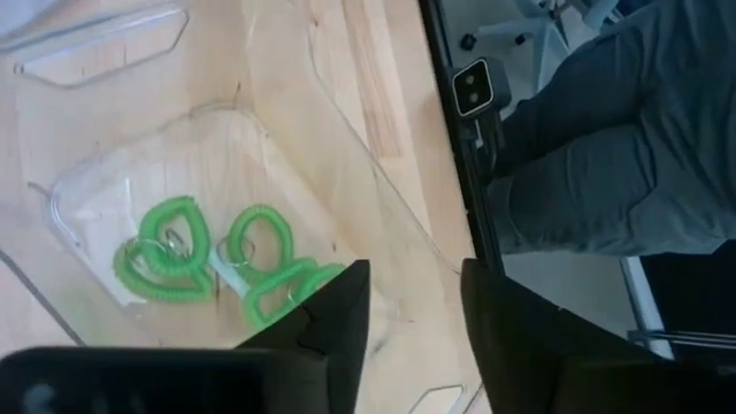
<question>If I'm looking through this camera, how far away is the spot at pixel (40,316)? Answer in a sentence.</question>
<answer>In camera coordinates, the spot at pixel (40,316) has a depth of 20.5 cm.</answer>
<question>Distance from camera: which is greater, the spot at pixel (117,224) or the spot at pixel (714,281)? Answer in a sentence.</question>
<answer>Of the spot at pixel (117,224) and the spot at pixel (714,281), the one with the larger depth is the spot at pixel (714,281).</answer>
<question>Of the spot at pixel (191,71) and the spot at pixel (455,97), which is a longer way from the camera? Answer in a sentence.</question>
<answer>Of the pair the spot at pixel (191,71) and the spot at pixel (455,97), the one farther out is the spot at pixel (455,97).</answer>
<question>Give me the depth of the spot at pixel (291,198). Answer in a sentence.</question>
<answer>The spot at pixel (291,198) is at a depth of 28.7 cm.</answer>
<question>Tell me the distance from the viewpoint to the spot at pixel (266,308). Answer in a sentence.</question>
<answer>Along the camera's viewing axis, the spot at pixel (266,308) is 25.8 cm out.</answer>
